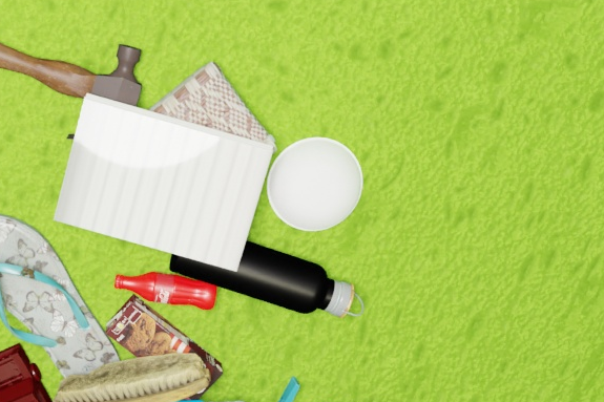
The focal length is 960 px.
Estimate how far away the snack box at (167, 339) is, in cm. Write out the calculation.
Opposite edges: (118, 311), (210, 387)
Real size across the view ≈ 14.3 cm
Size in the image = √((210 − 118)² + (387 − 311)²) = 119 px
Depth = focal length × real size ÷ size in the image = 960 × 14.3 ÷ 119 = 115.4 cm
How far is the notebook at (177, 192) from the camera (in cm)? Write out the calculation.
Opposite edges: (68, 157), (256, 209)
Real size across the view ≈ 21.2 cm
Size in the image = √((256 − 68)² + (209 − 157)²) = 195 px
Depth = focal length × real size ÷ size in the image = 960 × 21.2 ÷ 195 = 104.4 cm
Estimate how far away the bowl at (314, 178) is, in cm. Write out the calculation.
Opposite edges: (266, 185), (363, 185)
Real size across the view ≈ 11.0 cm
Size in the image = 363 − 266 = 97 px
Depth = focal length × real size ÷ size in the image = 960 × 11.0 ÷ 97 = 108.9 cm
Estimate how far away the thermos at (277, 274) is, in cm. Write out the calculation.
Opposite edges: (172, 255), (357, 313)
Real size across the view ≈ 22.4 cm
Size in the image = √((357 − 172)² + (313 − 255)²) = 194 px
Depth = focal length × real size ÷ size in the image = 960 × 22.4 ÷ 194 = 110.8 cm
